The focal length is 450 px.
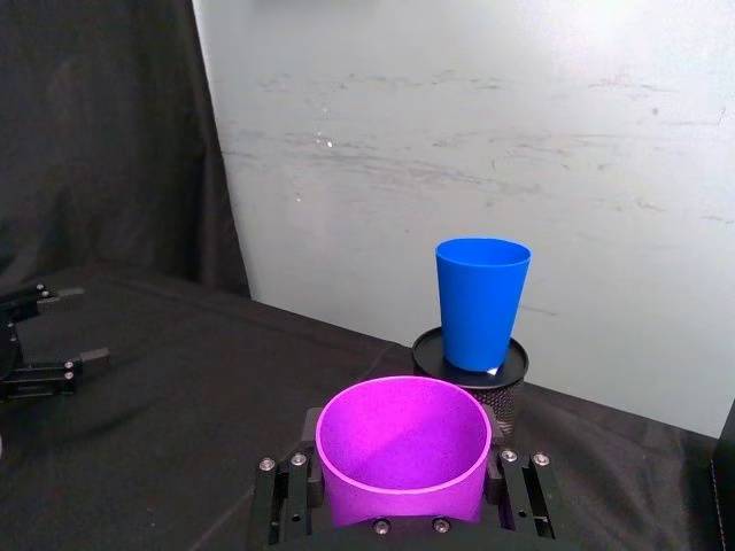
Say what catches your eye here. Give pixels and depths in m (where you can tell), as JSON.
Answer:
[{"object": "blue cup", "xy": [481, 301], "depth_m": 0.288}, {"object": "black mesh holder", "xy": [488, 372]}, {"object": "purple cup", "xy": [402, 445]}]

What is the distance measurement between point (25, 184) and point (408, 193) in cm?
60.9

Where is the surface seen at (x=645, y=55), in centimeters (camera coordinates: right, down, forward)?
(33.0, -26.0, 52.9)

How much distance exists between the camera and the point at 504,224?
69.6 cm

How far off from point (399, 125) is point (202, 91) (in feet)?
1.432

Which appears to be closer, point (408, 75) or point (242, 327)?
point (242, 327)

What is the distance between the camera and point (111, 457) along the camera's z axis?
374 mm

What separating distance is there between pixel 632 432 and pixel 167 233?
0.835 metres

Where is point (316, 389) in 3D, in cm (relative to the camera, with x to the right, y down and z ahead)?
(-5.0, 11.4, 45.4)

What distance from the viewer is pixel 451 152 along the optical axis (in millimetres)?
702

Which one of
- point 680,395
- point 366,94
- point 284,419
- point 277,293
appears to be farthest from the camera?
point 277,293

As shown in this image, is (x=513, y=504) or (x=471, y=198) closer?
(x=513, y=504)

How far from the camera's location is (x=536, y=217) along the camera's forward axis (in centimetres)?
66.3

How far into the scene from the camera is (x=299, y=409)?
426 millimetres

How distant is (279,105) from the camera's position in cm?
86.1

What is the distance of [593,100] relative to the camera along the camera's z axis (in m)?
0.573

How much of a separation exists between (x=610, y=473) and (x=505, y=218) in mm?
418

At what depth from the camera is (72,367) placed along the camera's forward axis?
32.4 centimetres
